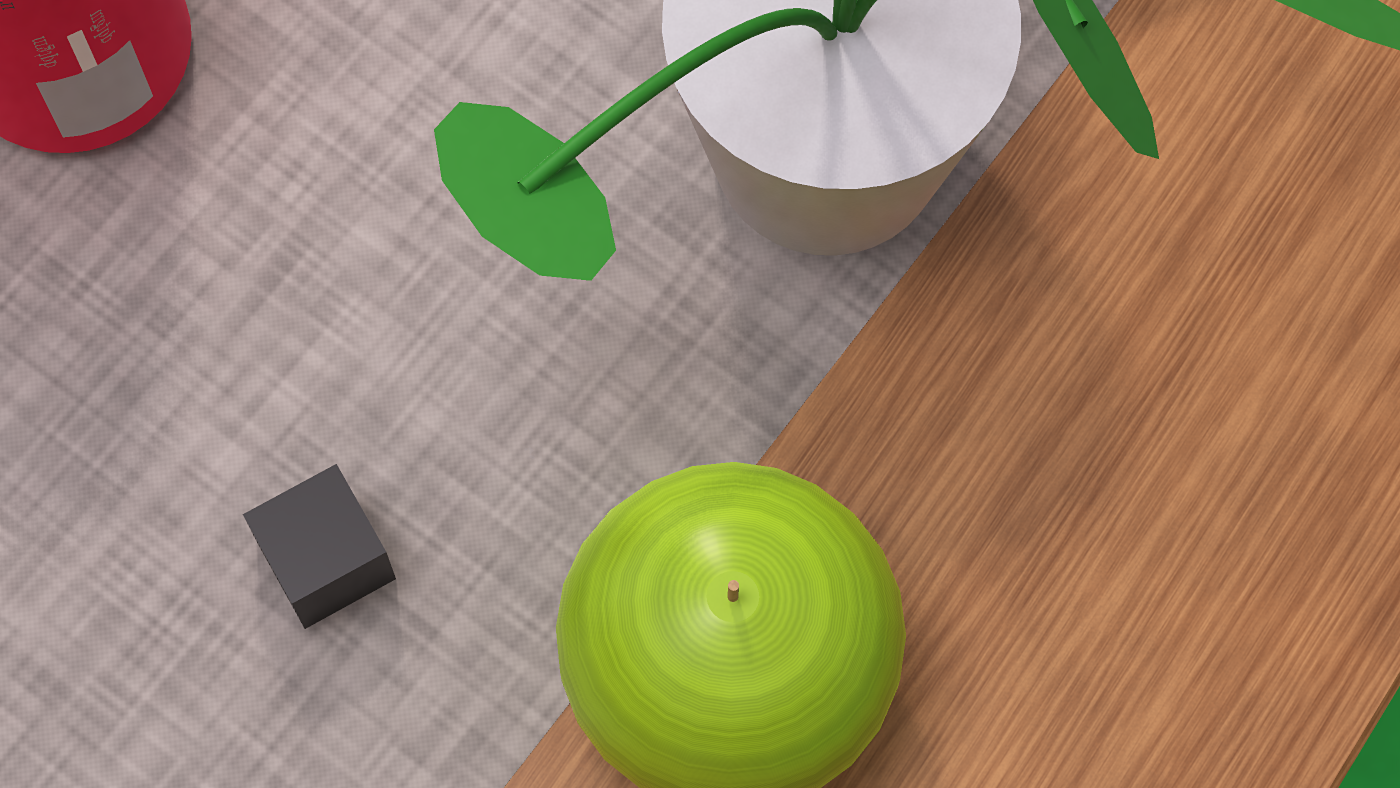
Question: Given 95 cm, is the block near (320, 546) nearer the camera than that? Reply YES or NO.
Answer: YES

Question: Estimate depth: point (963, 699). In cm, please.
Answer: 75.6

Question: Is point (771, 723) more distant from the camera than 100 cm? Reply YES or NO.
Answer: NO

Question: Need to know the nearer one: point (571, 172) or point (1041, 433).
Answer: point (571, 172)

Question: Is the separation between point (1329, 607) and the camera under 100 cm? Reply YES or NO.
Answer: YES

